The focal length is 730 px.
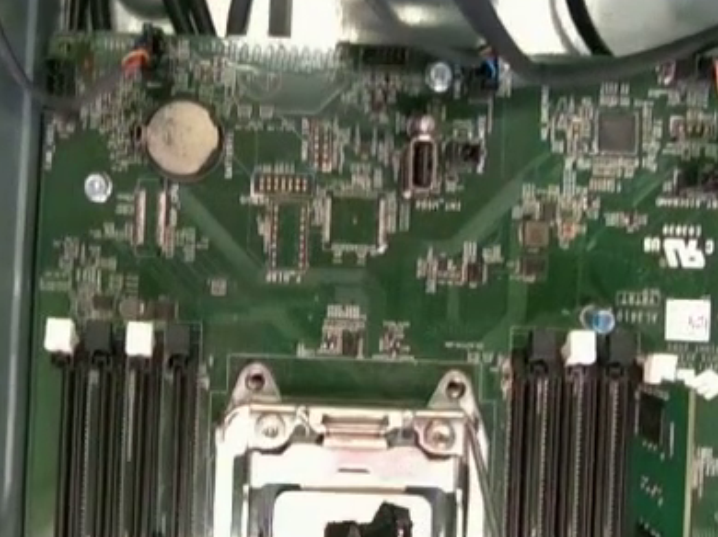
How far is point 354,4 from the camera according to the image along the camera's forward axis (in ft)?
0.726

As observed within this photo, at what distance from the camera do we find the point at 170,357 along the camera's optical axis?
18.9 centimetres

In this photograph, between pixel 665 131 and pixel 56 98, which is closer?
pixel 56 98

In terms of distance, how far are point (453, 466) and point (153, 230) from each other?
0.106 m

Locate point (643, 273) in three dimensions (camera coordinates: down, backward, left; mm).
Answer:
(1, -214, -82)

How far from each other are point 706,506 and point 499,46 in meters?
0.144

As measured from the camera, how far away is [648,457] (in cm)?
19.8

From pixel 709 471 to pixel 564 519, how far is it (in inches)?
1.79

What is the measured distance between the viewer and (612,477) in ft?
0.684

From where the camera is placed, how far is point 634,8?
0.744 ft

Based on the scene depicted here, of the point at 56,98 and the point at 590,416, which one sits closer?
the point at 56,98

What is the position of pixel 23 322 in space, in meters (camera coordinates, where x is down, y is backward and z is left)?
(0.015, -0.195, 0.092)

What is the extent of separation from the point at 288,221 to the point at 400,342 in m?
0.047

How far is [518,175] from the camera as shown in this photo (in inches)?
8.31

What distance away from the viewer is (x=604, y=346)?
0.651ft

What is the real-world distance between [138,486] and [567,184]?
0.485 ft

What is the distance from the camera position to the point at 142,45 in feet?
0.597

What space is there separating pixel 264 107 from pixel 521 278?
8.8 cm

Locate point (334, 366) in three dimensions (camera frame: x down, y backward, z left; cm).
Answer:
(2.8, -20.7, 0.7)

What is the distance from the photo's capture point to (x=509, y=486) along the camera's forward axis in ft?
0.685
